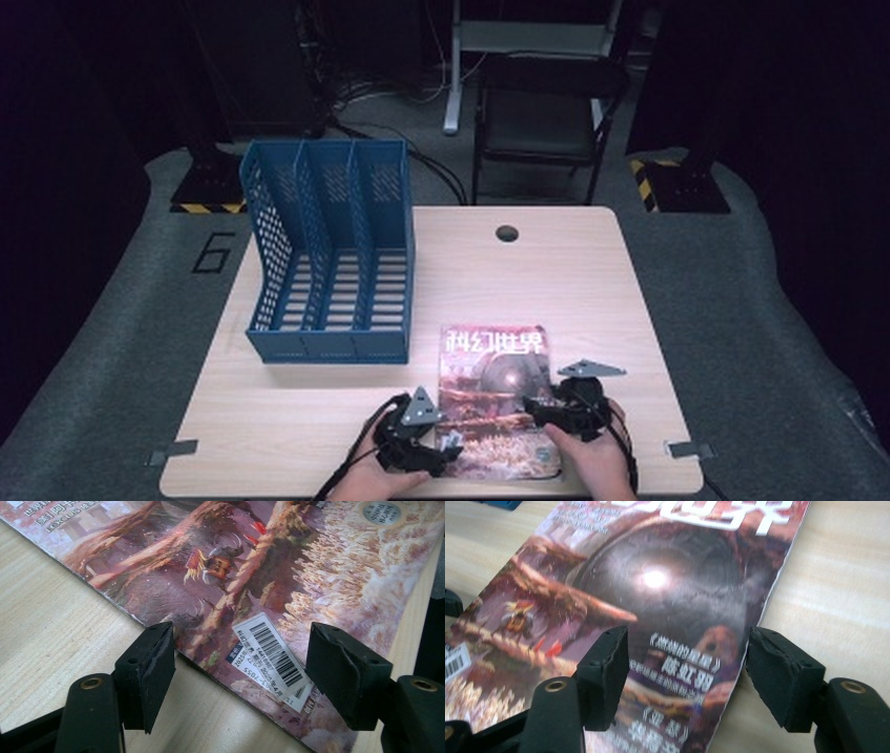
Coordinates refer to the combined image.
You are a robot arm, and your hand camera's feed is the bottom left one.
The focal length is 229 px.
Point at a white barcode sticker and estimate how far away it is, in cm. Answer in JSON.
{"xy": [270, 653], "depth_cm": 10.8}
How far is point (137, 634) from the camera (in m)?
0.111
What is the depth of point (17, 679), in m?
0.097
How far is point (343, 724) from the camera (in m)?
0.099
